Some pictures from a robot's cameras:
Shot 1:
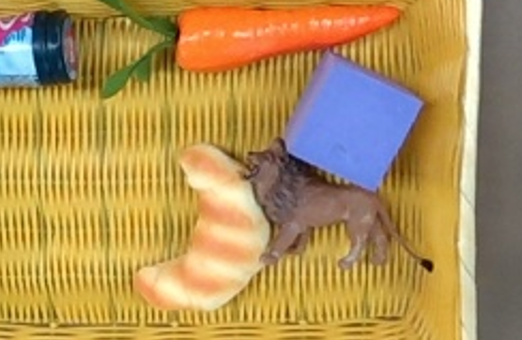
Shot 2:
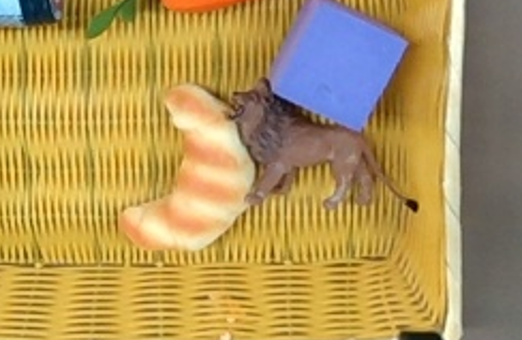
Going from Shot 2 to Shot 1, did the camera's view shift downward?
No.
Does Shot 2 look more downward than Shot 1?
Yes.
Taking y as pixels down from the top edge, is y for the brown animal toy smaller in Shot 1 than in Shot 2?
No.
